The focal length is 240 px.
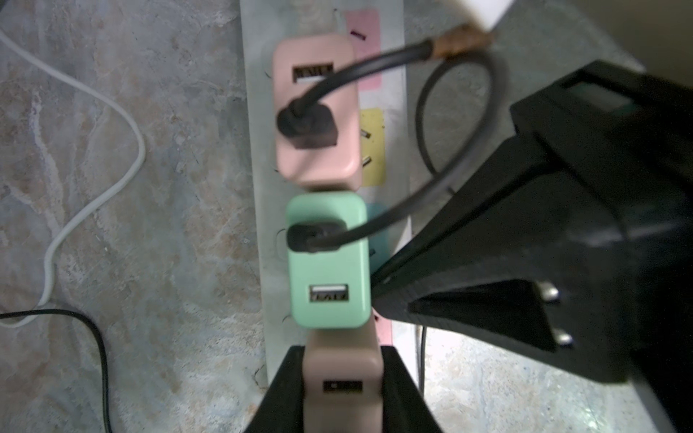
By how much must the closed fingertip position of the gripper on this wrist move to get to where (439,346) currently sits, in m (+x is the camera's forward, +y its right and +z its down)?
(0.054, 0.060, 0.024)

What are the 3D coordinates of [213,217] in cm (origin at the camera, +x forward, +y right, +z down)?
(15.4, -8.2, -0.1)

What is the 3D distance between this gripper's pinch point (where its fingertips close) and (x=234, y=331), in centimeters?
9.6

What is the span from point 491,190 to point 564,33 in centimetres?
13.0

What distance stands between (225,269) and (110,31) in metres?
0.155

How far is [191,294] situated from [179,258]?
2.4 cm

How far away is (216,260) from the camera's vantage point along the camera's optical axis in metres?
0.156

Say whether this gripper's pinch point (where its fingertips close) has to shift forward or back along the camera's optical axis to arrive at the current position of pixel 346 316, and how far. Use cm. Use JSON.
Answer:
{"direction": "back", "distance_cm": 1.9}

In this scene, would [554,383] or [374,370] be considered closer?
[374,370]

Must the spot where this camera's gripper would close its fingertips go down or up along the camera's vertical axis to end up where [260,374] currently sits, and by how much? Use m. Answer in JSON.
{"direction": "down", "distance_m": 0.045}

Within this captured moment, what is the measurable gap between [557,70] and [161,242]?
256 millimetres

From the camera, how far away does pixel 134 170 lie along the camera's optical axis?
0.152 meters

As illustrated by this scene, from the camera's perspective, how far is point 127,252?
159 millimetres

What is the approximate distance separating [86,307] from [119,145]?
0.105 m

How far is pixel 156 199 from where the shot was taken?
15.5cm

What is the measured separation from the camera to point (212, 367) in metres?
0.160

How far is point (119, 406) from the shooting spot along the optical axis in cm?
16.7

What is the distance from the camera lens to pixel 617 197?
0.160 ft

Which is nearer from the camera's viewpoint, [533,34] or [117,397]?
[533,34]

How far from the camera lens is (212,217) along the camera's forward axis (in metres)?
0.154

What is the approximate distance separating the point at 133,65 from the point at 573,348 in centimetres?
24.8

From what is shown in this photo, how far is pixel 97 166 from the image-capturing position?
15.6 centimetres

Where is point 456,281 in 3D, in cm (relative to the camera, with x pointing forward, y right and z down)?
(8.0, 3.7, 2.0)

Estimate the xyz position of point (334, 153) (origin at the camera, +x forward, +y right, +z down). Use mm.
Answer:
(73, -3, -18)

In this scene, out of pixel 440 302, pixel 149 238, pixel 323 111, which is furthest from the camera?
pixel 149 238

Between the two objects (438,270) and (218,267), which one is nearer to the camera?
(438,270)

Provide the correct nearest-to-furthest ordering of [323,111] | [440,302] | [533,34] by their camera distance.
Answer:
[323,111] < [440,302] < [533,34]
